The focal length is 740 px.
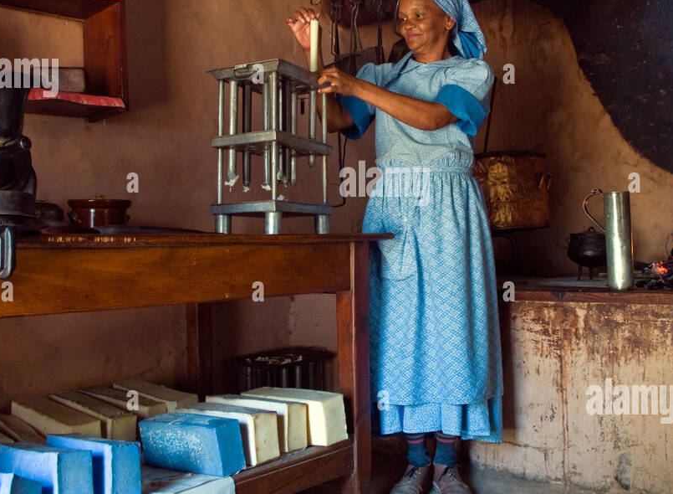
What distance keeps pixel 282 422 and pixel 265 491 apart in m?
0.26

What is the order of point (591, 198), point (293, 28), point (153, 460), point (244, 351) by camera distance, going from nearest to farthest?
point (153, 460), point (293, 28), point (244, 351), point (591, 198)

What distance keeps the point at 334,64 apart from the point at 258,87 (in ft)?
5.42

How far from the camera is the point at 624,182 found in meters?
5.19

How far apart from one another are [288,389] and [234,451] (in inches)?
21.8

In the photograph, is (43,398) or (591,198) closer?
(43,398)

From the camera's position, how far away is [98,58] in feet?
10.4

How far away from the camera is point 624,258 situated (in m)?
3.12

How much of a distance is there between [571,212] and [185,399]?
3645 millimetres

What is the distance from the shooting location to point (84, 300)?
6.08ft

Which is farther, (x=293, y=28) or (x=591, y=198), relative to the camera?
(x=591, y=198)

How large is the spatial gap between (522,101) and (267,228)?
12.3ft

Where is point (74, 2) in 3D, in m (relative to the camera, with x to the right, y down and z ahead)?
(-1.06, -1.00, 3.04)

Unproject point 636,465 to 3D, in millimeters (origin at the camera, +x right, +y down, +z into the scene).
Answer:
(1198, 869, 2893)

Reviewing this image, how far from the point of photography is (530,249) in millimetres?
5616

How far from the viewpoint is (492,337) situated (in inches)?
116

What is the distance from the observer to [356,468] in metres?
2.67

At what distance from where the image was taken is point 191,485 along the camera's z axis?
214 cm

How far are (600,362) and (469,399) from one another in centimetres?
66

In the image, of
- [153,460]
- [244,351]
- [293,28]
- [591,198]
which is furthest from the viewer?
[591,198]

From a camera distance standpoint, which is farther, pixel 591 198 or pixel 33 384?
pixel 591 198

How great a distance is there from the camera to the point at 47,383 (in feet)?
10.3

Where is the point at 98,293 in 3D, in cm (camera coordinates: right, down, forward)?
(-59, 11, 188)
